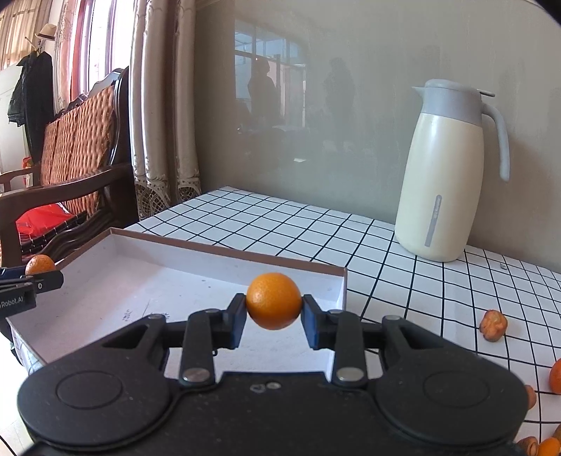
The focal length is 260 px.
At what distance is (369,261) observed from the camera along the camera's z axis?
1.191 ft

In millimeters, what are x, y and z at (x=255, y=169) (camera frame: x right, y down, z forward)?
(-49, -172, 625)

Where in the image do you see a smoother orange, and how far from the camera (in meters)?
[273, 301], 0.126 meters

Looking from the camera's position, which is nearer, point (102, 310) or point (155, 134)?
point (102, 310)

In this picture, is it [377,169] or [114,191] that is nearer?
[377,169]

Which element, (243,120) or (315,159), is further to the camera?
(243,120)

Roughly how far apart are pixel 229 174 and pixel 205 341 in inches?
25.29

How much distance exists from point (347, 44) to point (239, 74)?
273 millimetres

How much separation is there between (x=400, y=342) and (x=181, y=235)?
0.404 meters

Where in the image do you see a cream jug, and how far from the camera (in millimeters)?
(447, 175), 299 millimeters

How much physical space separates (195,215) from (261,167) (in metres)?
0.212

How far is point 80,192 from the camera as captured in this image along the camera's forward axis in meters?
0.559

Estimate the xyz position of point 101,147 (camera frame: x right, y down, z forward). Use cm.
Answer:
(-56.7, -30.0, 67.4)

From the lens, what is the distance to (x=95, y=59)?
1.192 metres

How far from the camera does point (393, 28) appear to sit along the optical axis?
1.104 ft

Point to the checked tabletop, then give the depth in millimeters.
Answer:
(280, 228), 451 millimeters

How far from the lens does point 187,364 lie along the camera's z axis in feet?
0.198

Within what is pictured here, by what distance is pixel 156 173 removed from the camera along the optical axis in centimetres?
61.7

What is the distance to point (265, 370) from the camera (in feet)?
0.666

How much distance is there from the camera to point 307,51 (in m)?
0.445
